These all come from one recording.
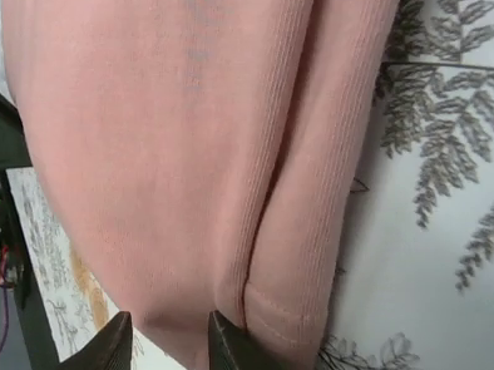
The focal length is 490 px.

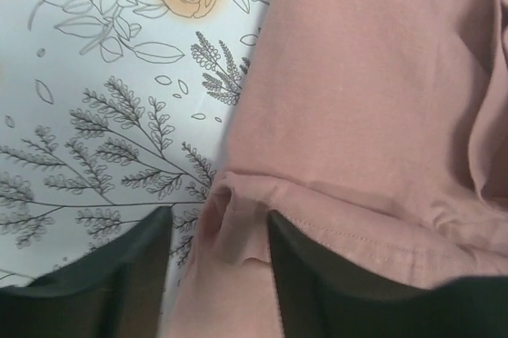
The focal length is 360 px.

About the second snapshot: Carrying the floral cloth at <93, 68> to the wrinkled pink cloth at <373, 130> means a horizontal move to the right in the frame.
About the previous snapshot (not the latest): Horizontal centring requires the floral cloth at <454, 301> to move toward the left.
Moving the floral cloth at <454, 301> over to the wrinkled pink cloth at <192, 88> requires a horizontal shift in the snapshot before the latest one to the left.
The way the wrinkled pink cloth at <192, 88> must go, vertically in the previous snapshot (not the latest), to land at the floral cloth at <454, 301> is down.
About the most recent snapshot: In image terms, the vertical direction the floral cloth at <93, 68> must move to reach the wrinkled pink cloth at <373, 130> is down.
